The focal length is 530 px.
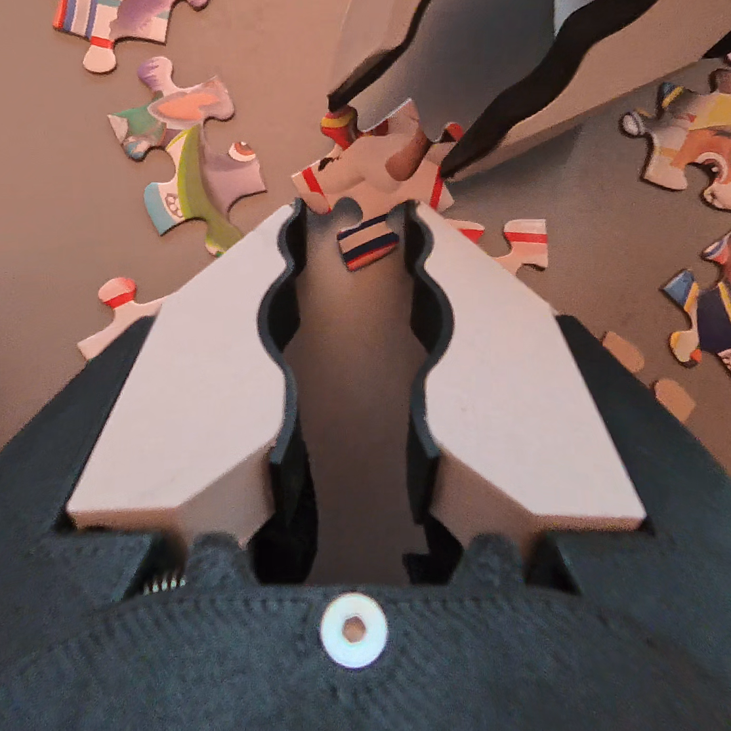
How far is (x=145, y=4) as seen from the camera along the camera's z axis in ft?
0.45

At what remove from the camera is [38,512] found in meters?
0.07

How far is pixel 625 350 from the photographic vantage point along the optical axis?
0.527ft

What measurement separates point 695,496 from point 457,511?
2.9 cm

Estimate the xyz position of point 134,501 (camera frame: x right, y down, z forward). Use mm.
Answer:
(-28, 16, 68)

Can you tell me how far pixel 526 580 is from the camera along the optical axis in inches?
2.86

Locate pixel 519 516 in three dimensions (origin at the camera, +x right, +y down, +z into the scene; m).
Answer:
(0.018, 0.017, 0.068)

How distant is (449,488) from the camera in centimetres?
7.4

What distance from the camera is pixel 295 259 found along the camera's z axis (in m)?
0.12

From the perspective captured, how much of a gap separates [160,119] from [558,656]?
0.498ft

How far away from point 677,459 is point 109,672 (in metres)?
0.07

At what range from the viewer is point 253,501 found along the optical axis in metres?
0.07

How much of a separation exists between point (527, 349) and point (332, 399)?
7.6 centimetres

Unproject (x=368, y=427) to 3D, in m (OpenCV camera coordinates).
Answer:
(0.001, 0.016, 0.156)

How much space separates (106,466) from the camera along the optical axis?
7.1cm

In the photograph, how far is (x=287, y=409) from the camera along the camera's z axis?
0.258 ft
